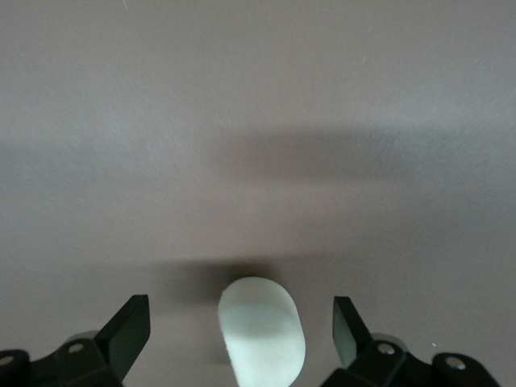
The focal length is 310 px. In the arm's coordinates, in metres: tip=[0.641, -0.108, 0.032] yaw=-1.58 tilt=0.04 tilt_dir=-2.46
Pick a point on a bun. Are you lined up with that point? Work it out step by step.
Bun: at (262, 330)
Going straight down, the gripper lands at: (241, 304)
Gap right in the picture ≈ 0.011 m
Gap up in the picture ≈ -0.011 m
Picture right, in the arm's axes = (cos(yaw), sin(yaw)) = (cos(-1.58), sin(-1.58)) = (-0.009, -1.000)
Picture up, in the arm's axes = (-sin(yaw), cos(yaw)) = (1.000, -0.009)
Move = gap right * picture right + gap up * picture up = 0.011 * (-0.009, -1.000) + (-0.011) * (1.000, -0.009) = (-0.011, -0.011) m
Target = tip + move = (0.641, -0.108) + (-0.011, -0.011) = (0.630, -0.119) m
Distance to move = sqrt((-0.011)^2 + (-0.011)^2) = 0.016 m
Lined up (within 0.02 m)? 0.016 < 0.02, so yes
